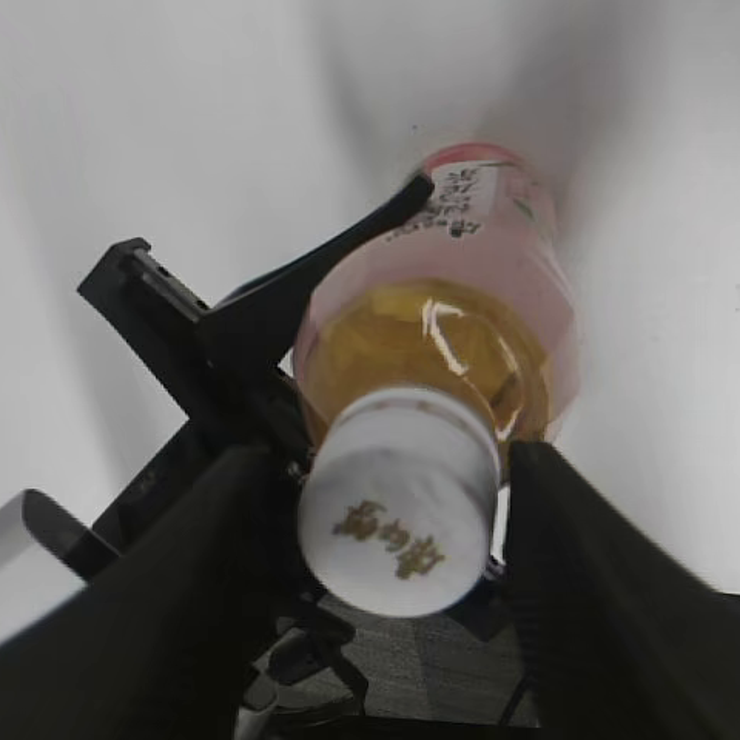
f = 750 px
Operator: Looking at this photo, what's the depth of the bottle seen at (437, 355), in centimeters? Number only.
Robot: 13.4
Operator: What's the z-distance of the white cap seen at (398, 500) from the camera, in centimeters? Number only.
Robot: 10.4
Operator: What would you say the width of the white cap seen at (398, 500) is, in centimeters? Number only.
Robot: 2.7
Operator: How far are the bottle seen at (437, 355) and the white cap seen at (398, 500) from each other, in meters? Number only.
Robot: 0.037
